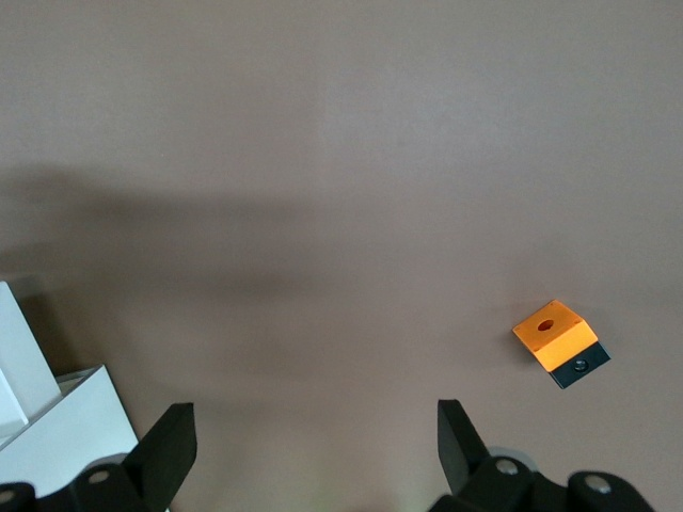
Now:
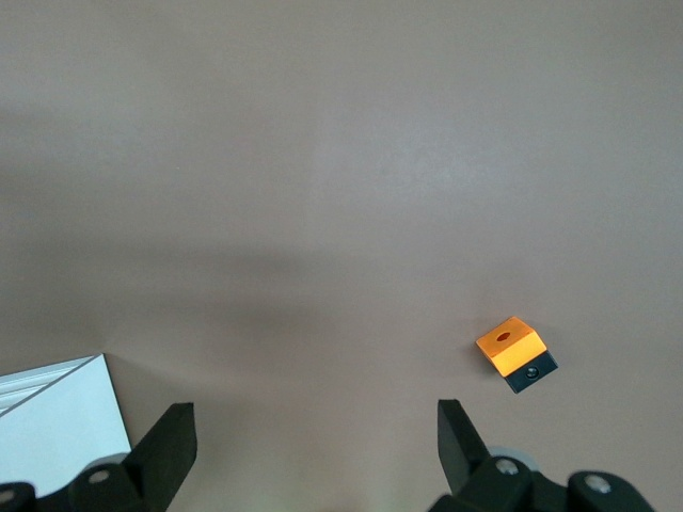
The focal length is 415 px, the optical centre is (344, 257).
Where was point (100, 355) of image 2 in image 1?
[102, 366]
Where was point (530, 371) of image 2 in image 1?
[579, 364]
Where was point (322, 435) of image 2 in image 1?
[347, 435]
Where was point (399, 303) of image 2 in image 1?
[425, 292]
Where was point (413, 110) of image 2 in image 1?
[433, 66]
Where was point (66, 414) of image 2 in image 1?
[68, 437]
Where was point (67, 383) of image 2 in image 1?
[66, 403]
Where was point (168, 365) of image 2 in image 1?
[175, 371]
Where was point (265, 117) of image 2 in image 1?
[257, 88]
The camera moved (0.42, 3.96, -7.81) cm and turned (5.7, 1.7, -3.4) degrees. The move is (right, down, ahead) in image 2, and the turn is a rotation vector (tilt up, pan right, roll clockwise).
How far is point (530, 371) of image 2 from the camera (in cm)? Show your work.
Match in image 1: (579, 364)
Lens distortion: small
With the camera's turn undone = (579, 364) rotated by (-5.7, -1.7, 3.4) degrees = (562, 421)
Shift in y = 421 - 371 = 50 px
Pixels from centre = 421 - 257 = 164 px
Depth = (focal length * move down - pixels from centre * move ahead) / shift = (415 * 3.96 - 164 * (-7.81)) / 50 = (1643.4 - (-1280.84)) / 50 = 2924.24 / 50 = 58.5 cm
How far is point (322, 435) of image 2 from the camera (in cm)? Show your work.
Match in image 1: (347, 435)
Lens distortion: small
With the camera's turn undone = (347, 435) rotated by (-5.7, -1.7, 3.4) degrees = (322, 486)
Shift in y = 486 - 435 = 51 px
Pixels from centre = 486 - 257 = 229 px
Depth = (focal length * move down - pixels from centre * move ahead) / shift = (415 * 3.96 - 229 * (-7.81)) / 51 = (1643.4 - (-1788.49)) / 51 = 3431.89 / 51 = 67.3 cm
